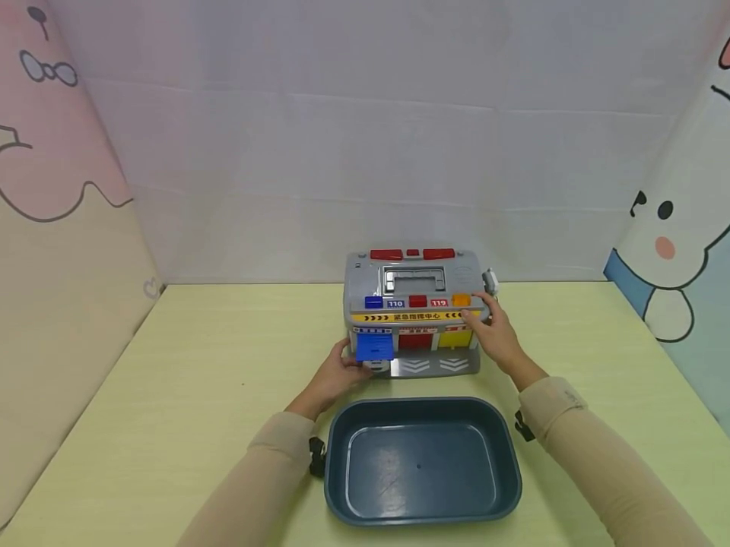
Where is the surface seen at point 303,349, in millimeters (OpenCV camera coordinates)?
(-112, 155, 685)

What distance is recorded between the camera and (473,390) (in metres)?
0.588

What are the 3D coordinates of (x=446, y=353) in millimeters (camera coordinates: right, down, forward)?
(144, 157, 629)

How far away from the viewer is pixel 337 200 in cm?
69.6

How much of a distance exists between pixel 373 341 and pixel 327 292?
0.276 meters

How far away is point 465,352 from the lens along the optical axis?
0.629 metres

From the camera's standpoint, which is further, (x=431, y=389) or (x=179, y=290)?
(x=179, y=290)

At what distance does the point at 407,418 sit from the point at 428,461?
68mm

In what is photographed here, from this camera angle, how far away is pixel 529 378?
1.539ft

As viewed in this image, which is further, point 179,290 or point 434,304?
point 179,290

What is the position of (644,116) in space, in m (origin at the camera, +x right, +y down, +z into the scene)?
(0.483, -0.302, 0.583)

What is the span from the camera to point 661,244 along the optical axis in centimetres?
62.4

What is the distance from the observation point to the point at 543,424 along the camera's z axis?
0.421 metres

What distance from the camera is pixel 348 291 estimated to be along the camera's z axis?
0.600 m

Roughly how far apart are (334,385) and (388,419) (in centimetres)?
9.8

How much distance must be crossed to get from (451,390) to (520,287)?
367 millimetres

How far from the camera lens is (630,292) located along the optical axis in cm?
70.9

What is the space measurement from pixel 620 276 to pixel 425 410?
55.2 cm

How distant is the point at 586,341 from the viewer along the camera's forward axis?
67.0 centimetres

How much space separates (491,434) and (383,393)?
17.9cm
